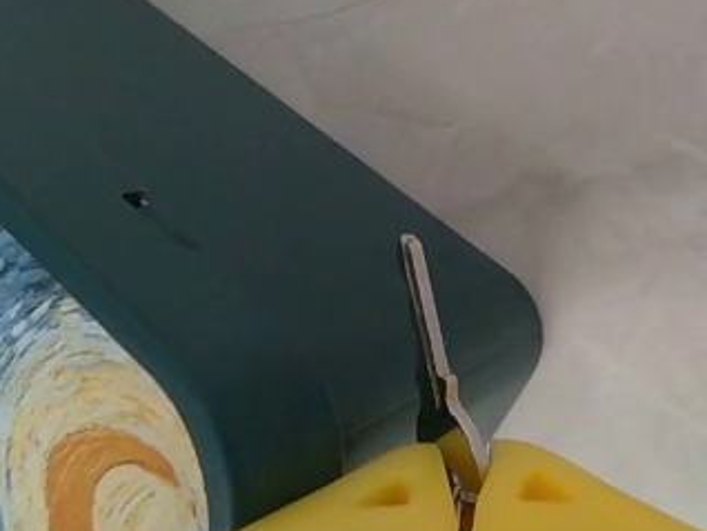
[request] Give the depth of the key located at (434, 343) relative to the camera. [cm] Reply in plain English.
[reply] Somewhere near 9.5 cm.
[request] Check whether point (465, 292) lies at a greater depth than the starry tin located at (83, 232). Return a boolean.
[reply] True
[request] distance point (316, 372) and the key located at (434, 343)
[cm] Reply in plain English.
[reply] Straight line: 1.5 cm.
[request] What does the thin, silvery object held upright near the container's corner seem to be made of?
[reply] Shiny metal
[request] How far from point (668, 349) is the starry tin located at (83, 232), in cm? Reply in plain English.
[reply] About 8.7 cm.
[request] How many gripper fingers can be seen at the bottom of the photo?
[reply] Two gripper fingers can be seen.
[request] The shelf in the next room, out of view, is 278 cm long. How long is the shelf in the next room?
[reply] 278 cm
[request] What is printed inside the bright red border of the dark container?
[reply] The container's border isn't bright red; it is dark teal, around a painted swirling design.
